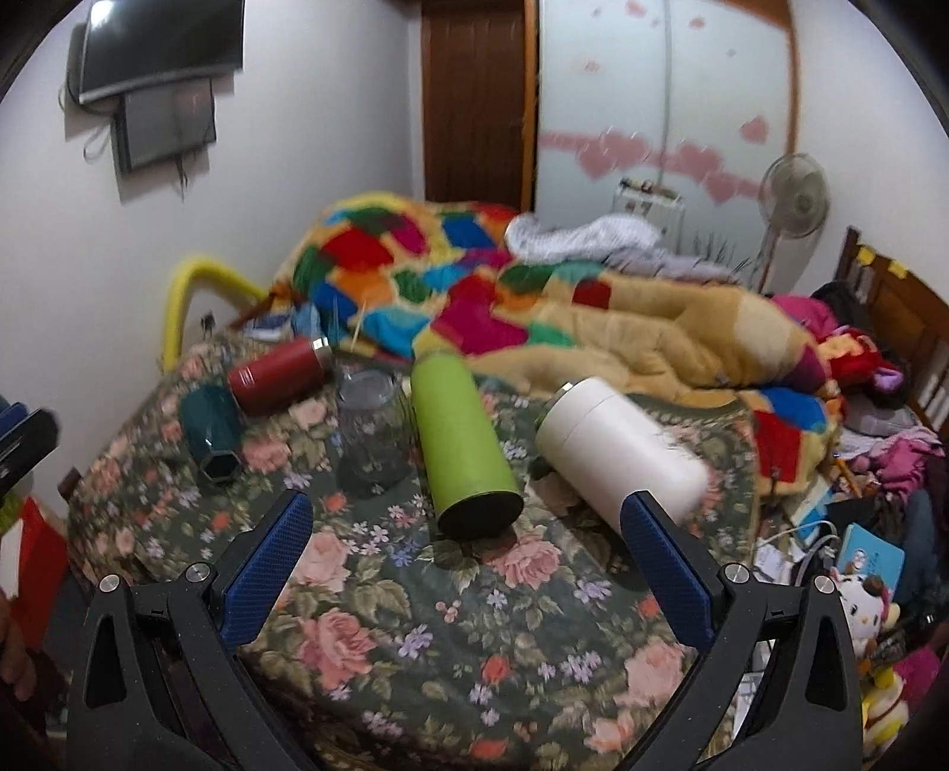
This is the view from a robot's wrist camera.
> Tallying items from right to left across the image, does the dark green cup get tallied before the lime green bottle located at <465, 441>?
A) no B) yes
A
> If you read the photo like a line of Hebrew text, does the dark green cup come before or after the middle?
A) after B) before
A
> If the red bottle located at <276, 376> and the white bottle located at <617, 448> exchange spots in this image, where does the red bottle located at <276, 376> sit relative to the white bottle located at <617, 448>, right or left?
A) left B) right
B
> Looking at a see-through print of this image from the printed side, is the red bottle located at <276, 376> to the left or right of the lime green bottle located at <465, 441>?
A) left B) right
A
